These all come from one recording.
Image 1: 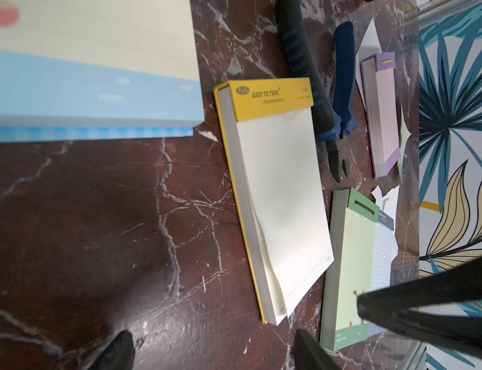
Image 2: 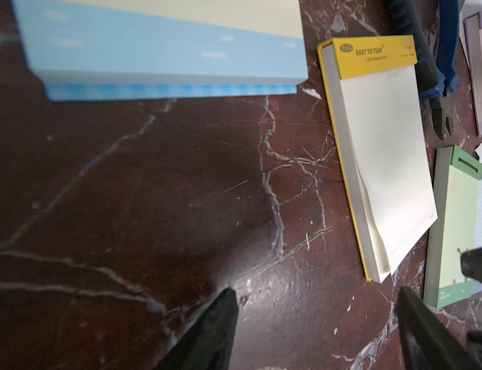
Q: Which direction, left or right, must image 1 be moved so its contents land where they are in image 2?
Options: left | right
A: right
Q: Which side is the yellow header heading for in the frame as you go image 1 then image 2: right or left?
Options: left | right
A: right
